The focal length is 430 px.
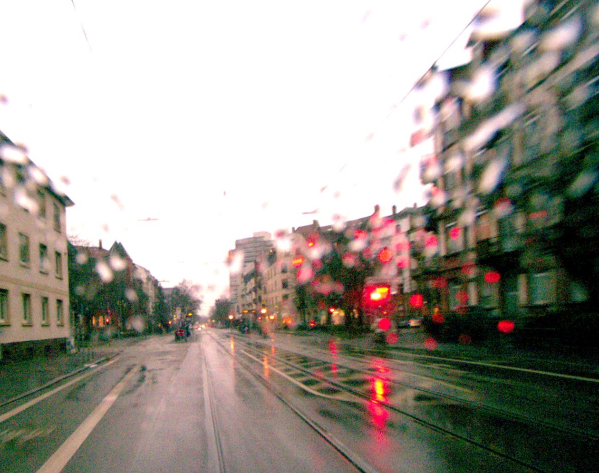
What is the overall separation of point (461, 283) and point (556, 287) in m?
7.94

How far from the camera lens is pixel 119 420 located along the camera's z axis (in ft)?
22.3

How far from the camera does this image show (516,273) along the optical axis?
27.8 metres

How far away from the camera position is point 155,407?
26.3ft

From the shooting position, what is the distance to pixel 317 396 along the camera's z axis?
8.83 m

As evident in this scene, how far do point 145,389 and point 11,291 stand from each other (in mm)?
11707

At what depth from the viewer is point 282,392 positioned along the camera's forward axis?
9.54 m

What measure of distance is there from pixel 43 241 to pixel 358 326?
33708 millimetres

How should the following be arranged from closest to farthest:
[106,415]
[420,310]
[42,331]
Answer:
[106,415] < [42,331] < [420,310]

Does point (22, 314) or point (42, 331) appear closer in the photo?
point (22, 314)

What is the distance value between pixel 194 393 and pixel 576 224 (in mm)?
15502

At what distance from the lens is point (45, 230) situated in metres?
22.9

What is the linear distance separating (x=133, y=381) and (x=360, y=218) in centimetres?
4175

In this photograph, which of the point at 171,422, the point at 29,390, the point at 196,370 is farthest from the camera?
the point at 196,370

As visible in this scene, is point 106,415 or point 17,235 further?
point 17,235

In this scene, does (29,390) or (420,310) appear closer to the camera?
(29,390)

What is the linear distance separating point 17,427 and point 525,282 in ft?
85.9

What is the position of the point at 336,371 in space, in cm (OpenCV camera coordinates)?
(104, 396, 1287)

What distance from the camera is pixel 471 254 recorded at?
102 ft

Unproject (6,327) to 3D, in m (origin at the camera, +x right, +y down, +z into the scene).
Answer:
(-12.91, 3.74, 16.55)

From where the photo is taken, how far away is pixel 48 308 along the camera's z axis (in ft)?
73.3

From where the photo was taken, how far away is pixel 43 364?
699 inches

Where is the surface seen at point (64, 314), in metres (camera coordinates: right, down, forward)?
(-14.90, 4.60, 24.84)
